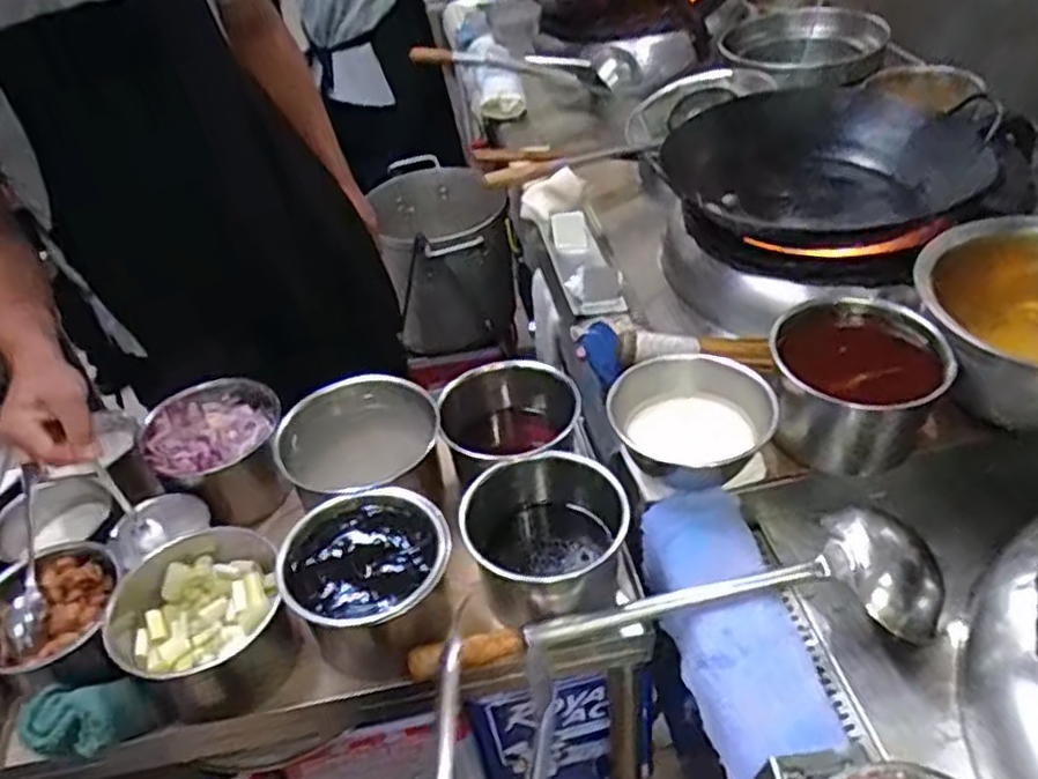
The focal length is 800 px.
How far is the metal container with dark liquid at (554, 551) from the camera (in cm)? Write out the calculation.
Endpoints: (545, 451), (543, 619)
Physical span ≈ 16.5 cm
Apparent span = √((545 − 543)² + (619 − 451)²) = 168 px
Depth = focal length × physical span / apparent span = 800 × 16.5 / 168 = 78.6 cm
